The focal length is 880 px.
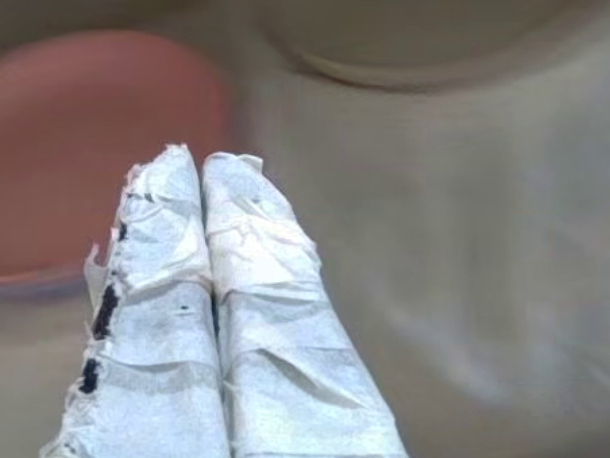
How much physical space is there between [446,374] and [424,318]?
0.035 metres

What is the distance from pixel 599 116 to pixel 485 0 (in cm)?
10.3

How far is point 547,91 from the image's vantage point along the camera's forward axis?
498 millimetres

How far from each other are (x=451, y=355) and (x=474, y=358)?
1.7 centimetres

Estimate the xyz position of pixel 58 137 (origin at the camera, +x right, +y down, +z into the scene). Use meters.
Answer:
(-0.149, -0.056, 0.517)

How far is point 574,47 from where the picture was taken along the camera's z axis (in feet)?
1.668

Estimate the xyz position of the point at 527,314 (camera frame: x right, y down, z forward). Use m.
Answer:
(0.115, 0.046, 0.502)

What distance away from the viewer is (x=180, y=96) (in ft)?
1.691

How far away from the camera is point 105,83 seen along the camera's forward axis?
539 mm

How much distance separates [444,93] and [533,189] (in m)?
0.068

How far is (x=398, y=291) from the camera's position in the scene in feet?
1.502

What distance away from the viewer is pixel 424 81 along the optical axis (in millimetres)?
502

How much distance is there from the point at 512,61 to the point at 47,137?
0.876 ft

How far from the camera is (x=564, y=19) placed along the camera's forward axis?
1.719 ft

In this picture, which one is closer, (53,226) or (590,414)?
(53,226)

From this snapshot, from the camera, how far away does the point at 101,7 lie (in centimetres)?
68.6

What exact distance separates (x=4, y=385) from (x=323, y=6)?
316 millimetres

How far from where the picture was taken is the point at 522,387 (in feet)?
1.687

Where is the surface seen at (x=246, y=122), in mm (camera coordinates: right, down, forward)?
(-34, -60, 498)
